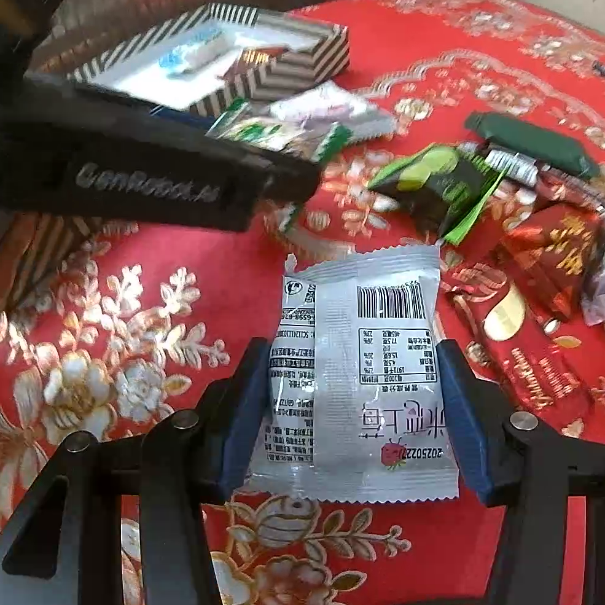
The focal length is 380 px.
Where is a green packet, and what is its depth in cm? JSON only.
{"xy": [443, 185], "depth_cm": 16.3}
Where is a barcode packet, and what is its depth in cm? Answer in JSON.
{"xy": [355, 429], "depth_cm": 9.9}
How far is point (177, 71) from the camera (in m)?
0.29
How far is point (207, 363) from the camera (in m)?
0.15
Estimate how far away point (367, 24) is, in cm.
36.5
